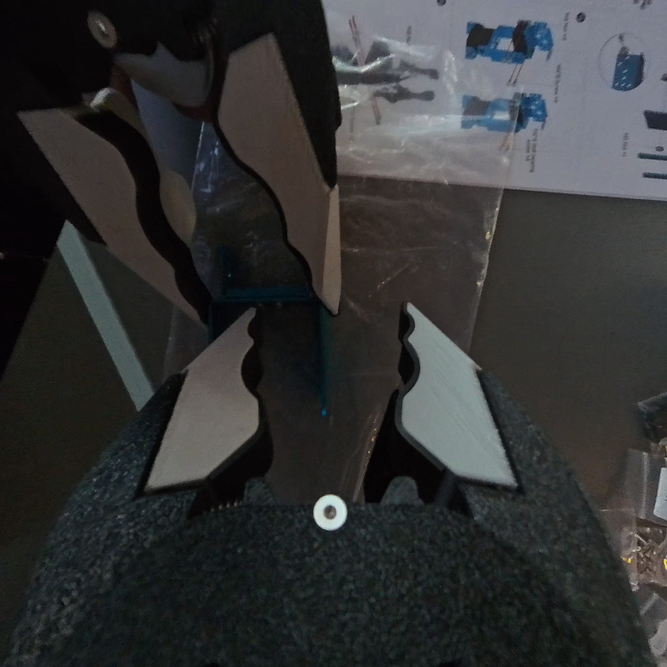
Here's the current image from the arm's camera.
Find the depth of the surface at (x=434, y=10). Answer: ~16.0 cm
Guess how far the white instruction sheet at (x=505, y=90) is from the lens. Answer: ~16.6 cm
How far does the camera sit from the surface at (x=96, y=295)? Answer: ~15.6 cm
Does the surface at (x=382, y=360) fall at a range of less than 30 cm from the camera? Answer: Yes
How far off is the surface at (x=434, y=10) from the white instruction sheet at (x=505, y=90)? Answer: ~6.1 cm
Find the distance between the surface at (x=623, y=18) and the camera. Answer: ~16.8 cm
